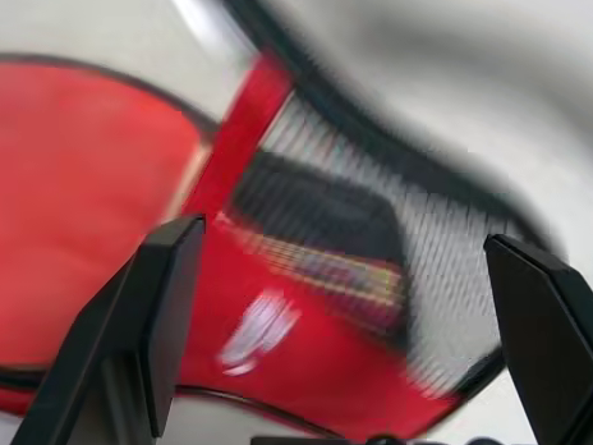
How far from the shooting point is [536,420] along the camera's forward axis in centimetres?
9.8

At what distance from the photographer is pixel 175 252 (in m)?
0.10

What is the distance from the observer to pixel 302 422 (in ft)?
0.68

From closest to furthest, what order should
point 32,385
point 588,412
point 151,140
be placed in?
1. point 588,412
2. point 32,385
3. point 151,140

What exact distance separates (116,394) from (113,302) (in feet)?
0.05

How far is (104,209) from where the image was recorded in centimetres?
23.6

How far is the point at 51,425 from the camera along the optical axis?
0.216 ft

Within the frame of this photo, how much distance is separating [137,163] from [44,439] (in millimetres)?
201

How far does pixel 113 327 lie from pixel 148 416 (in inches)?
0.71

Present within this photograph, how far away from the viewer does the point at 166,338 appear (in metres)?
0.09

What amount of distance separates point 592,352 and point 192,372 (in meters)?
0.16

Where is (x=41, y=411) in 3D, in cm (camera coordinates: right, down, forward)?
(-3.4, 2.5, 6.8)

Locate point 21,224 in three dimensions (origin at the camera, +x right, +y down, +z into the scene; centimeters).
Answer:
(-12.2, 0.1, 22.5)

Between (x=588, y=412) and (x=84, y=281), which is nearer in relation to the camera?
(x=588, y=412)

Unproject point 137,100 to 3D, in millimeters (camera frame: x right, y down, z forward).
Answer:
(-85, -65, 269)

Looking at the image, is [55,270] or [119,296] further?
[55,270]

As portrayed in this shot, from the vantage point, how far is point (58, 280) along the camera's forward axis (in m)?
0.22

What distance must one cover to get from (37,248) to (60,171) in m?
0.04

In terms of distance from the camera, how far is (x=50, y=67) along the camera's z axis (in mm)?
268

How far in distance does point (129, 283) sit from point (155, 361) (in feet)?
0.05

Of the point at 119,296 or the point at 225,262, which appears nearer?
the point at 119,296

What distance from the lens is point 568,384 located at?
0.286ft

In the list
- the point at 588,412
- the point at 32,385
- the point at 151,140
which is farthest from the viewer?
the point at 151,140
